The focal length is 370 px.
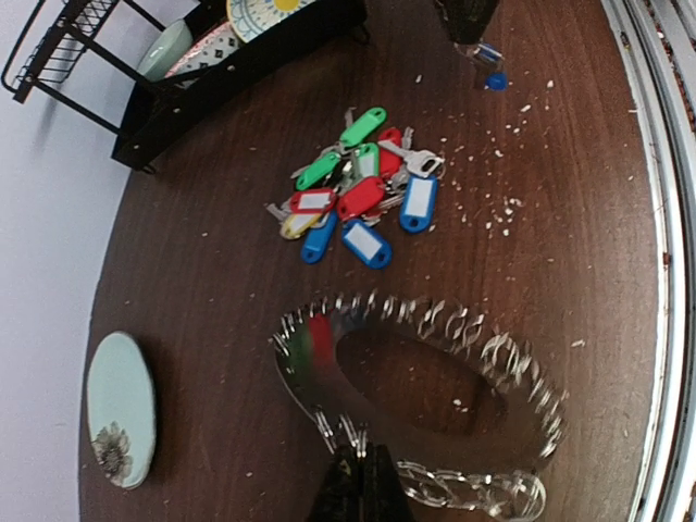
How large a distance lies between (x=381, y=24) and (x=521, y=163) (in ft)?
0.785

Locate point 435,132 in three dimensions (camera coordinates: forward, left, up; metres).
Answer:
(0.273, -0.061, 0.111)

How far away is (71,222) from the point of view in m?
0.460

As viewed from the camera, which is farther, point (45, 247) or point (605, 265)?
point (45, 247)

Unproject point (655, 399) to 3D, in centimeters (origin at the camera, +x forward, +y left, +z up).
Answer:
(15.8, -17.5, -7.6)

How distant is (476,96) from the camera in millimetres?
263

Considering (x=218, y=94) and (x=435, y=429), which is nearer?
(x=435, y=429)

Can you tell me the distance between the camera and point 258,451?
27.6 cm

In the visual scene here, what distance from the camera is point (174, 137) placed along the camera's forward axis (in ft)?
1.387

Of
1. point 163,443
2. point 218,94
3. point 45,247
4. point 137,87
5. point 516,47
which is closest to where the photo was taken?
point 516,47

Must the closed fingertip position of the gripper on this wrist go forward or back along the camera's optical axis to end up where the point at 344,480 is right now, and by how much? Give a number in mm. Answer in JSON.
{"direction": "back", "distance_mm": 21}

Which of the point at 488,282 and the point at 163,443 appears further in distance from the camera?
the point at 163,443

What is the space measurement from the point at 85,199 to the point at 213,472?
1.560ft

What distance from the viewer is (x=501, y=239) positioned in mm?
229

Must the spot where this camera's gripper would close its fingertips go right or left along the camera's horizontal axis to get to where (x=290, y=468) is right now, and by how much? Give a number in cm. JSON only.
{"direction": "left", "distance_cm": 5.5}

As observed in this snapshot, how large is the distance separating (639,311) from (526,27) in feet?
0.847

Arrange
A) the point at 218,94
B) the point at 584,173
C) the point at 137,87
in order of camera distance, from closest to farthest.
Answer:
the point at 584,173
the point at 218,94
the point at 137,87

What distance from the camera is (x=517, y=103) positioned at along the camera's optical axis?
0.246 m

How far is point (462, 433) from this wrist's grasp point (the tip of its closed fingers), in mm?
142

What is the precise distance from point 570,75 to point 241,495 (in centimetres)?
44.9

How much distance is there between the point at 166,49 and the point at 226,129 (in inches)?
7.69

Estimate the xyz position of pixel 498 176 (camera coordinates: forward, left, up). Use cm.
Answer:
(24.0, -9.9, 6.7)

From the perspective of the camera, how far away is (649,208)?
184mm

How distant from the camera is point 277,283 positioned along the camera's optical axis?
0.309m

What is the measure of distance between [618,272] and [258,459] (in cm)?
30.5

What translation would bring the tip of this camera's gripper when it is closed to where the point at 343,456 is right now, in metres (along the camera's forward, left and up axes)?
(-0.011, 0.005, 0.007)

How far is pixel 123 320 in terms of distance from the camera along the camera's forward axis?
429 mm
